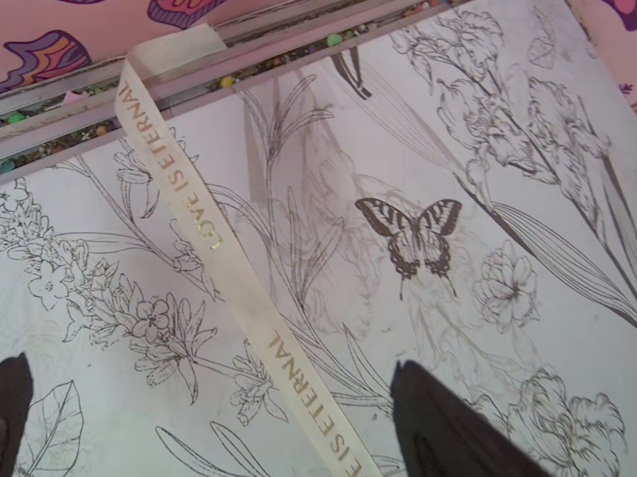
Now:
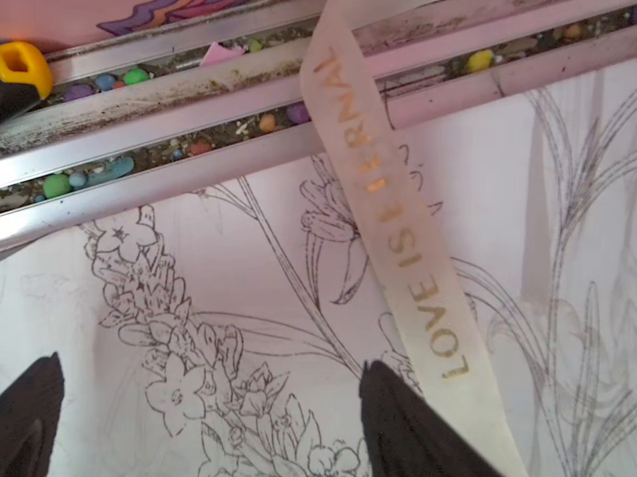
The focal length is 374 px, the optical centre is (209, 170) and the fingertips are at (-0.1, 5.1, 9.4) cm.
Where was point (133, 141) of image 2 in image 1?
[13, 150]
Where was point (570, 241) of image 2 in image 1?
[273, 167]
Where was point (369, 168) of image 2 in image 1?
[154, 141]
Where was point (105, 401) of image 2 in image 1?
[2, 296]
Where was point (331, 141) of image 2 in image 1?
[129, 129]
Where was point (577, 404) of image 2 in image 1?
[291, 254]
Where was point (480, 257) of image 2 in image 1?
[224, 181]
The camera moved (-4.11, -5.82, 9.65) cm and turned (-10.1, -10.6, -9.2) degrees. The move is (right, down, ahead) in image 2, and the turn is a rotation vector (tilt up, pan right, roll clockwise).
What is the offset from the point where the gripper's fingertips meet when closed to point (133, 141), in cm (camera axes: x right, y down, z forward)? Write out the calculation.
In image 1: (13, 150)
Lens distortion: small
Without the rotation = (13, 150) rotated by (10.1, 10.6, 9.2) degrees = (100, 62)
Shift in y = 62 - 141 = -79 px
Pixels from centre = 62 - 170 = -108 px
Depth = (focal length * move down - pixels from centre * move ahead) / shift = (374 * (-5.82) - (-108) * 9.65) / (-79) = (-2176.68 - (-1042.2)) / (-79) = -1134.48 / (-79) = 14.4 cm
Right of the camera = (x - centre x) * depth / focal length = (133 - 209) * 14.4 / 374 = -2.9 cm
Down from the camera = (y - centre y) * depth / focal length = (141 - 170) * 14.4 / 374 = -1.1 cm
From the fingertips = (right, down, depth) - fingertips = (-2.9, -1.1, 14.4) - (-0.1, 5.1, 9.4) = (-2.8, -6.2, 5.0) cm
Between the fingers? no
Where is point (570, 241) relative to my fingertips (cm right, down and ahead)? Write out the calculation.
In image 1: (273, 167)
Lens distortion: small
Without the rotation = (273, 167) rotated by (10.1, 10.6, 9.2) degrees = (354, 115)
Shift in x = 354 - 570 = -216 px
Pixels from centre = 354 - 209 = 145 px
Depth = (focal length * move right - pixels from centre * move ahead) / shift = (374 * (-4.11) - 145 * 9.65) / (-216) = (-1537.14 - 1399.25) / (-216) = -2936.39 / (-216) = 13.6 cm
Right of the camera: about 13.3 cm
Down from the camera: about 2.4 cm
From the fingertips = (right, down, depth) - fingertips = (13.3, 2.4, 13.6) - (-0.1, 5.1, 9.4) = (13.4, -2.7, 4.2) cm
Between the fingers? no
